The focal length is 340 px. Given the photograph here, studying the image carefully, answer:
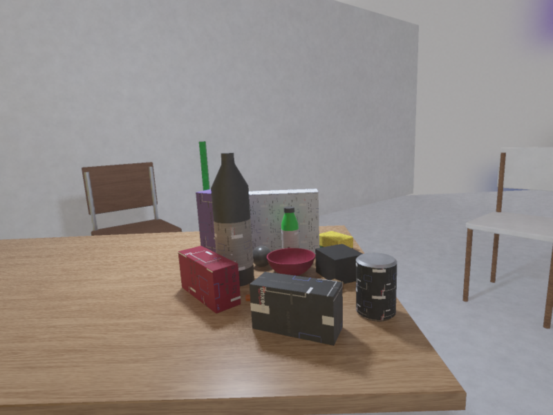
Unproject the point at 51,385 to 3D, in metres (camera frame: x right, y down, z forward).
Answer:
(-0.329, 0.260, 0.497)

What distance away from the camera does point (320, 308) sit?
0.555 m

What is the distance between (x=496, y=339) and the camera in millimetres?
1583

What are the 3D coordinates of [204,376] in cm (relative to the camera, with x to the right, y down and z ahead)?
(-10.6, 24.9, 50.1)

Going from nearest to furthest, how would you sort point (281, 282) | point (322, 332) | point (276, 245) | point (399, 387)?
point (399, 387)
point (322, 332)
point (281, 282)
point (276, 245)

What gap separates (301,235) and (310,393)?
0.560m

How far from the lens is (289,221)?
3.036 feet

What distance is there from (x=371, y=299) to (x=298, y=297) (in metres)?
0.145

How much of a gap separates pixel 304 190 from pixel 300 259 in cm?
20.8

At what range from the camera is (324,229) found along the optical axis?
4.126ft

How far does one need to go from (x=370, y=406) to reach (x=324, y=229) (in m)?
0.835

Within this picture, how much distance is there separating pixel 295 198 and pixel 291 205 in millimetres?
23

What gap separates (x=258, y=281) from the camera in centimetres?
61.5

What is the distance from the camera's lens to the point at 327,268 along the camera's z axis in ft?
2.654

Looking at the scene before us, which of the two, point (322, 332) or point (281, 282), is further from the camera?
point (281, 282)

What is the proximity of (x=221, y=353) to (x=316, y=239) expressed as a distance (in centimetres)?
50.4

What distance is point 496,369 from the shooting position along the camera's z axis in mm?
1388

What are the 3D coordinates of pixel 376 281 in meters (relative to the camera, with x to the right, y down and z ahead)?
(0.178, 0.133, 0.607)

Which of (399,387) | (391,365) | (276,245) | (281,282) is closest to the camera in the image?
(399,387)

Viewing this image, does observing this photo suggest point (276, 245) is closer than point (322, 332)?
No

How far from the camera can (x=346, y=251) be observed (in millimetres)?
823

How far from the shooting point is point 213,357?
21.38 inches
